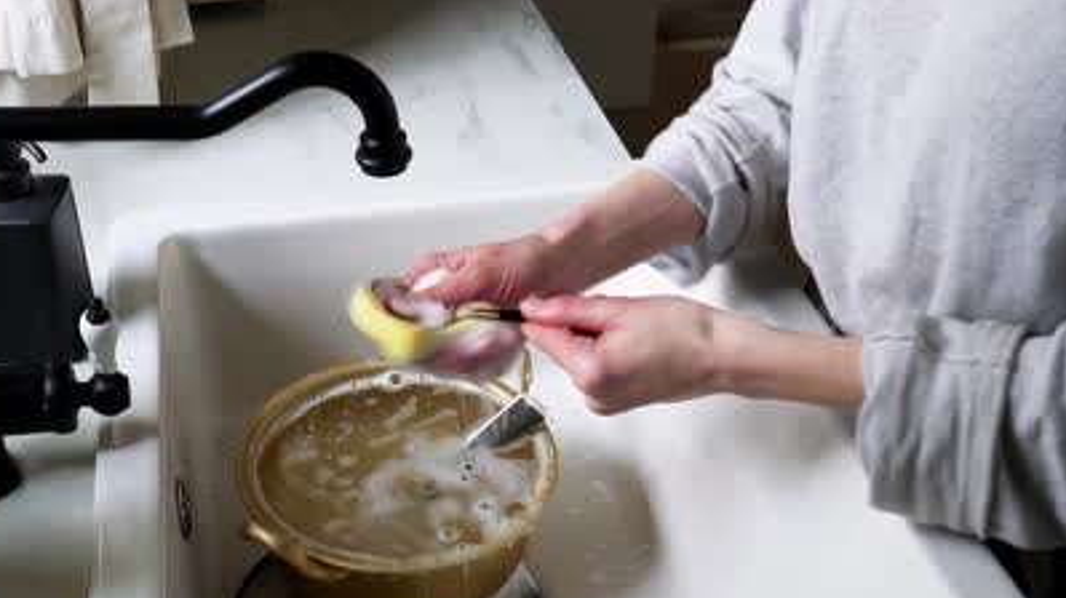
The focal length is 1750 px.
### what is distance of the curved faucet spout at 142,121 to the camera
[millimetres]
About 921 mm.

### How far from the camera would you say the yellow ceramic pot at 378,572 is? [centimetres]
About 105.4 cm.

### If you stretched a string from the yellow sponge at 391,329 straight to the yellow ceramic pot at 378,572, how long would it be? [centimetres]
About 15.1 cm.

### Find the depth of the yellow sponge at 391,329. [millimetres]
About 1081 mm.

